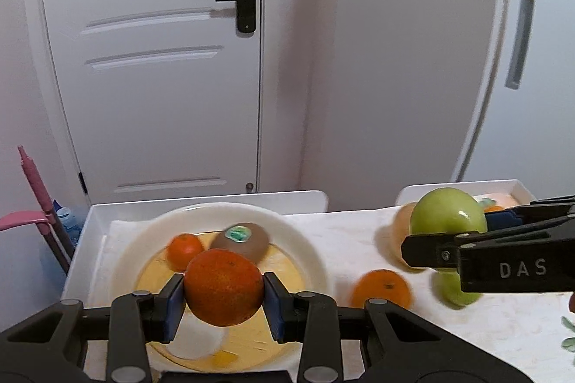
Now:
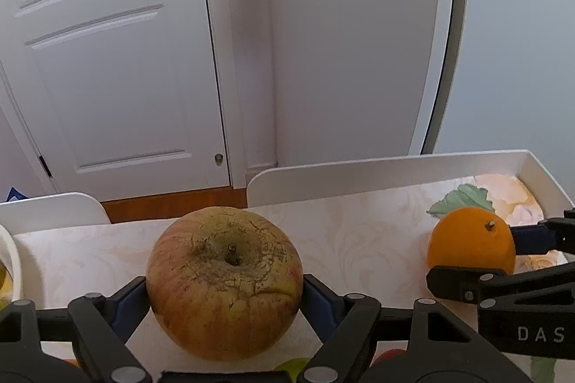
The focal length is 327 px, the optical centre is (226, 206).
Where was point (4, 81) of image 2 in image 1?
[56, 94]
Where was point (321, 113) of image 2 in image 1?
[367, 154]
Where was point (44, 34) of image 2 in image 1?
[106, 56]
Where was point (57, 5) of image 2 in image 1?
[124, 30]
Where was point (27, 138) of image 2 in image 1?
[69, 153]
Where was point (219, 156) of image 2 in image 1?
[250, 185]
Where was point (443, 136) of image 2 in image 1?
[467, 173]
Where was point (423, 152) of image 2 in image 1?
[455, 182]
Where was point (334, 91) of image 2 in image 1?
[384, 139]
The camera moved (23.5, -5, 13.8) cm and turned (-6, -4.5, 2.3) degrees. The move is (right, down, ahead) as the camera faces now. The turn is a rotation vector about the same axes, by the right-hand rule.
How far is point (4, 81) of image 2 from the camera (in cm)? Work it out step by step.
Same point in image 1: (56, 94)
Lens distortion: too large to triangulate
Estimated depth ~ 92.6 cm
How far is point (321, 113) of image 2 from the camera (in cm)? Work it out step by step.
Same point in image 1: (367, 154)
Lens distortion: too large to triangulate
Estimated depth ~ 60.2 cm
